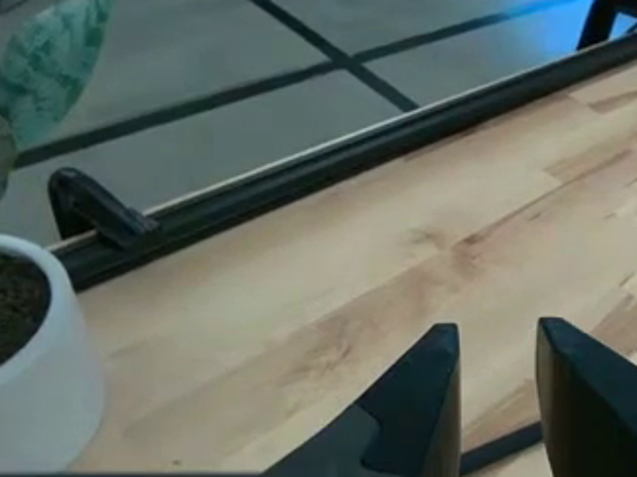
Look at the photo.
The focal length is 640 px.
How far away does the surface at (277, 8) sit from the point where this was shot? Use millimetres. roughly 2642 millimetres
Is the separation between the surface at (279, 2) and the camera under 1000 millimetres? nope
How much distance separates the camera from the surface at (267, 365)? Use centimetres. roughly 35.0 centimetres
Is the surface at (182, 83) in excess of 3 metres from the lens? nope
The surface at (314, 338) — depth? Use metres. roughly 0.363 metres
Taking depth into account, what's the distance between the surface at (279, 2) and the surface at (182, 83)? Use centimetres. roughly 73.7 centimetres
